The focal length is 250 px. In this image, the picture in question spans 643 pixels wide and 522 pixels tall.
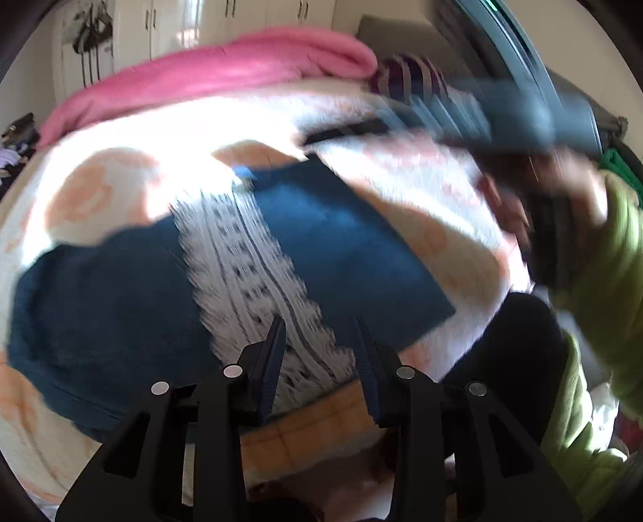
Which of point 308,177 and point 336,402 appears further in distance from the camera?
point 308,177

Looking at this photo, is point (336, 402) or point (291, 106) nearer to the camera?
point (336, 402)

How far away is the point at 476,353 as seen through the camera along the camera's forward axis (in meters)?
0.20

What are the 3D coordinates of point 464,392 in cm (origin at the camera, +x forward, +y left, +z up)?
(6.1, -4.6, -4.1)

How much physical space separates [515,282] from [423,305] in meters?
0.19

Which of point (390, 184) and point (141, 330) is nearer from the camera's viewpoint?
point (141, 330)

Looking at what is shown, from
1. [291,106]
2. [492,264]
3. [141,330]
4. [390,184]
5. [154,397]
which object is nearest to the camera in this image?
[154,397]

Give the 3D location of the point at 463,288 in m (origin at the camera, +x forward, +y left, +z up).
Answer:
(0.210, -0.139, -0.024)

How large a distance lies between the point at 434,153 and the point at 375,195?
24.8cm

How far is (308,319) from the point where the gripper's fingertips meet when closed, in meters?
0.03

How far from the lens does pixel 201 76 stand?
1.832 ft

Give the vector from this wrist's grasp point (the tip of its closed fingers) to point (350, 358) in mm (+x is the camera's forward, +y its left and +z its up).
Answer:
(13, -19, -24)

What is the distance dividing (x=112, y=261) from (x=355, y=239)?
21.2 cm

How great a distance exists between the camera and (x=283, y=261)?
17.8 cm

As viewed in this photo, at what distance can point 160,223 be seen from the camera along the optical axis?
18.8cm

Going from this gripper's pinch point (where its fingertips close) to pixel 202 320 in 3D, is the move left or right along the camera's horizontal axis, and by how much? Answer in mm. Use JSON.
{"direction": "left", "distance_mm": 74}

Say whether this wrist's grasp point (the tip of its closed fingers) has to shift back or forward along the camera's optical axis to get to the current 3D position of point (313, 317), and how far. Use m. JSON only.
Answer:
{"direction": "forward", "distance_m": 0.026}

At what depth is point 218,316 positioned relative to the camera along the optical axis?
14.3 cm

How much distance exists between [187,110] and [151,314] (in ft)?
1.85

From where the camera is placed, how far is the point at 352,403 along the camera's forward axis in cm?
14.4

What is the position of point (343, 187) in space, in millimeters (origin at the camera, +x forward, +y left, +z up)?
(261, -26, 84)

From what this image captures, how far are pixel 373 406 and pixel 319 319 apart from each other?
0.09 m

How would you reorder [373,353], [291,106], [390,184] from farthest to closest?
[291,106]
[390,184]
[373,353]

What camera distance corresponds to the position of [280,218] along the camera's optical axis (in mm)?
214

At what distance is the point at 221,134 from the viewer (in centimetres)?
35.3

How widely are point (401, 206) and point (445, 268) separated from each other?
92 millimetres

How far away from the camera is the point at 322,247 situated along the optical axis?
0.657 feet
